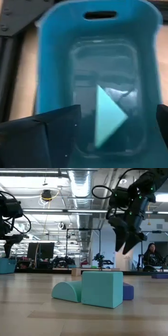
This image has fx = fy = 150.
Q: Which way, up or down in its own camera frame, should the end effector shift to point directly at the pale cyan triangular block at (111,117)? Use a full sentence.
A: To point straight at the pale cyan triangular block at (111,117), the robot's hand shifts in its camera picture down.
Q: What's the lateral misalignment of the pale cyan triangular block at (111,117) relative to the jaws? Use a full sentence.
A: Compared with the fingertips, the pale cyan triangular block at (111,117) sits off to the side by 4 mm left.
Q: how far do I still have to push forward to be even with the pale cyan triangular block at (111,117)
Use a full sentence.
A: Measured along the approach axis, the fingertips are short of the pale cyan triangular block at (111,117) by 39 mm.
